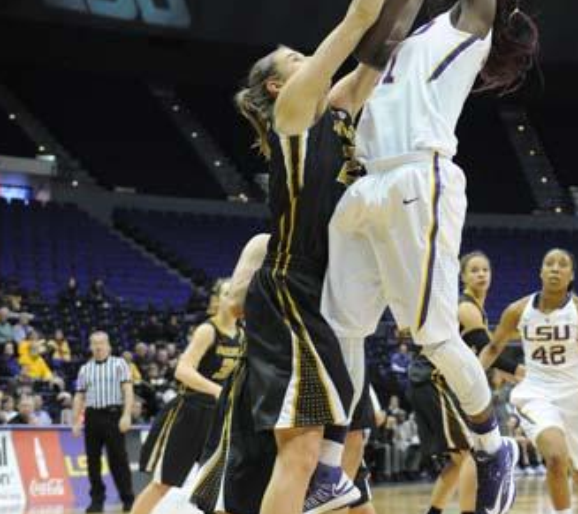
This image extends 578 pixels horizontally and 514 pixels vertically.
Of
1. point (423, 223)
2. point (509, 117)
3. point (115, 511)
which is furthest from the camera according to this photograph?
point (509, 117)

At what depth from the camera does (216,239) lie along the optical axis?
32659 millimetres

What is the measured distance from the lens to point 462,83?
5.00 meters

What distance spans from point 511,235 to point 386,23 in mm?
31044

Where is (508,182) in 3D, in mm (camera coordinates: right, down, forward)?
(5639, -1908, 36826)

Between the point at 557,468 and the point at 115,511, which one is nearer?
the point at 557,468

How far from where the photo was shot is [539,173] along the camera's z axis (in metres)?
37.4

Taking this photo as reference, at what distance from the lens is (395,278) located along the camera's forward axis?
190 inches

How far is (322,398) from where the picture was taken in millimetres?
4685

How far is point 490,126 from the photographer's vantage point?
36880 millimetres

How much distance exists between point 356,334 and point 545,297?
390cm

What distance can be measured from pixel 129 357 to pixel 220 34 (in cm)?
1055

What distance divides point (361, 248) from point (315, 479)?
0.79m

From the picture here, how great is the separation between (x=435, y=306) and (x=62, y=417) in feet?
44.4

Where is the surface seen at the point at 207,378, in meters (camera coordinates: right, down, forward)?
(-0.54, 0.81, 9.64)

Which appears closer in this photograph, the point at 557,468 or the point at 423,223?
the point at 423,223

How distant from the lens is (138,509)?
30.4 ft

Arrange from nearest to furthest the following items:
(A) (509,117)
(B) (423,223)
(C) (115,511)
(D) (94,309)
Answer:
(B) (423,223) < (C) (115,511) < (D) (94,309) < (A) (509,117)

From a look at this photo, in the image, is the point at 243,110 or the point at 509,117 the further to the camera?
the point at 509,117

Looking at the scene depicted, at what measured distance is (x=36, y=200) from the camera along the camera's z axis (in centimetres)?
3215

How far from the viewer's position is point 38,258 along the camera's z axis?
89.2 ft

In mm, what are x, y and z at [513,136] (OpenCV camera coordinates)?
(5842, -3126, 37209)

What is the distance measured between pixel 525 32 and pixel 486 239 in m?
30.0
